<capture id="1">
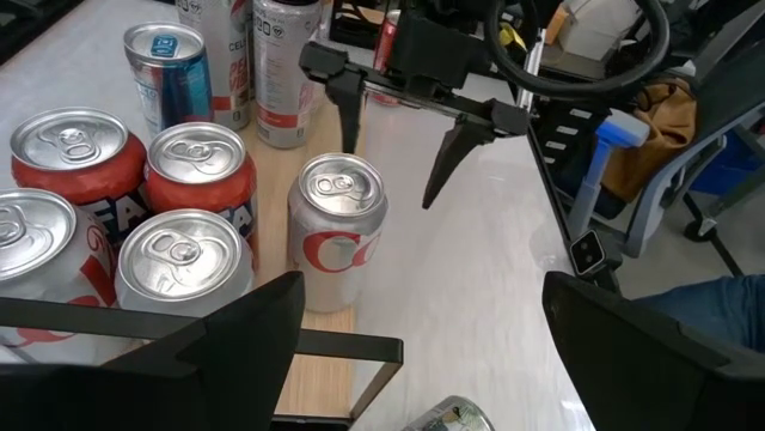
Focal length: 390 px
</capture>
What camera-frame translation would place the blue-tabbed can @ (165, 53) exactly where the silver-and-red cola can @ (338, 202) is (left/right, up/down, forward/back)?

right by 12.5 cm, down by 10.5 cm, back by 3.2 cm

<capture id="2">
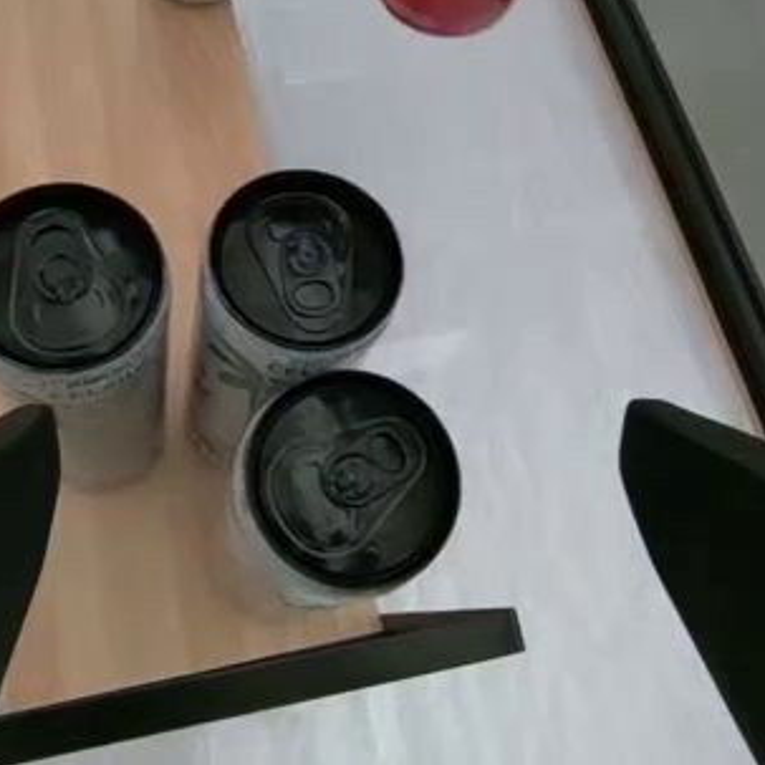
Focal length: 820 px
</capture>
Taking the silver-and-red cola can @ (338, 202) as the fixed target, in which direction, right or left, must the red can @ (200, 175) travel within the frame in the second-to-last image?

right

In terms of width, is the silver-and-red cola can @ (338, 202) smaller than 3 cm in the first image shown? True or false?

false

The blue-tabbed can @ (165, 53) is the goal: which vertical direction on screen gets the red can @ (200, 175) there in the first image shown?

up

